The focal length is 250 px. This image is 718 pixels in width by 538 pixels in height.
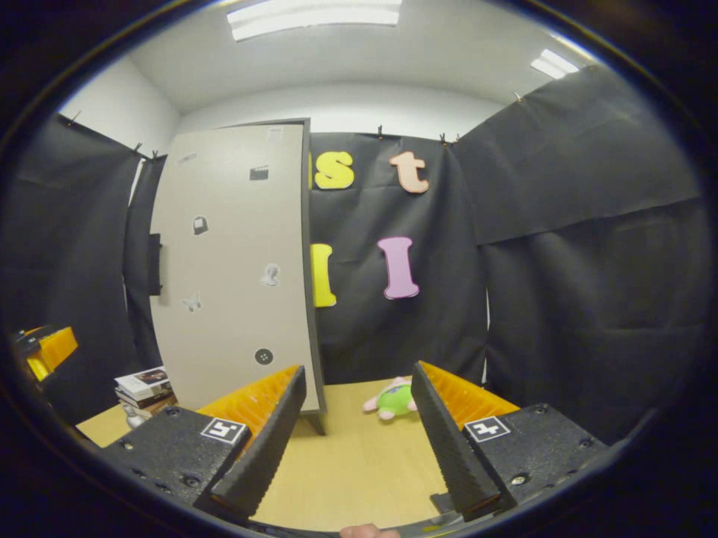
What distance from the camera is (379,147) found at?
1.062 metres

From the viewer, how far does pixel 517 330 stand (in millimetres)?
784

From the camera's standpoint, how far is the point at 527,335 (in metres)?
0.730

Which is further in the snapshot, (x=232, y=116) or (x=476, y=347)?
(x=232, y=116)

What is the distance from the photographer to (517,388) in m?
0.744

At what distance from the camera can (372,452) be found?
1.434 ft

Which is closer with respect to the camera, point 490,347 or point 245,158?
point 245,158

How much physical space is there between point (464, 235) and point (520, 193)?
342 millimetres

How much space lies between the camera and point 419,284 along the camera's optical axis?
992 mm

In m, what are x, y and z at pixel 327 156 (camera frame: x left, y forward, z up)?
(0.146, 1.027, 0.613)

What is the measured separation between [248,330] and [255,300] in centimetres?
5.6

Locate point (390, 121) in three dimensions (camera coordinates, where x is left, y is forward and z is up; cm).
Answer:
(-17.9, 108.2, 92.5)

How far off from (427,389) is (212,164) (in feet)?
1.588

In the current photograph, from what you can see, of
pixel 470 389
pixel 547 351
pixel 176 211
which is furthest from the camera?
pixel 547 351

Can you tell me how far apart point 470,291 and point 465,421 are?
1.002 meters

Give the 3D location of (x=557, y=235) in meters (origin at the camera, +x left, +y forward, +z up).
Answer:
(-0.661, 0.589, 0.133)

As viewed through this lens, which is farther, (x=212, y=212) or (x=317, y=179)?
(x=317, y=179)

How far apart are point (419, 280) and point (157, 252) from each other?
3.025 feet

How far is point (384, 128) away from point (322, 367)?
136.9 cm

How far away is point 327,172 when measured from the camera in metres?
1.019

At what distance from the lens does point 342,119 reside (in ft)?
3.527

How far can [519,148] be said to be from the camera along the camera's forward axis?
662 millimetres

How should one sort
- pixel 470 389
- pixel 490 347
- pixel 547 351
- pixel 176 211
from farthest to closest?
pixel 490 347 > pixel 547 351 > pixel 176 211 > pixel 470 389
